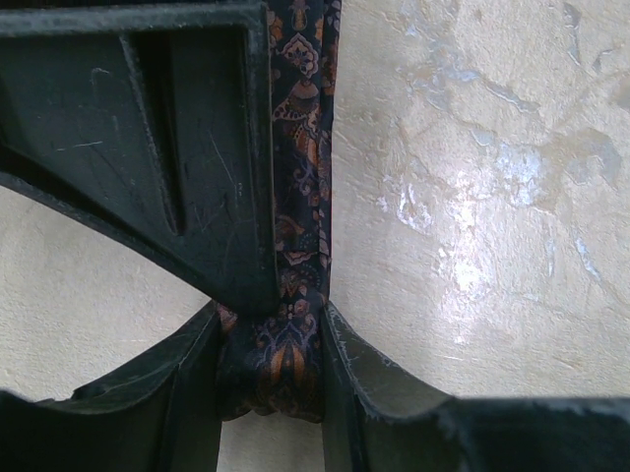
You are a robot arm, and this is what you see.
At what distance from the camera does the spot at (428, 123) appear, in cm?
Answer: Looks like 16.6 centimetres.
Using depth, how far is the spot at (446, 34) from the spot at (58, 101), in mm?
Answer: It comes to 146 millimetres.
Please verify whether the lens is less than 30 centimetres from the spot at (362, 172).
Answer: Yes
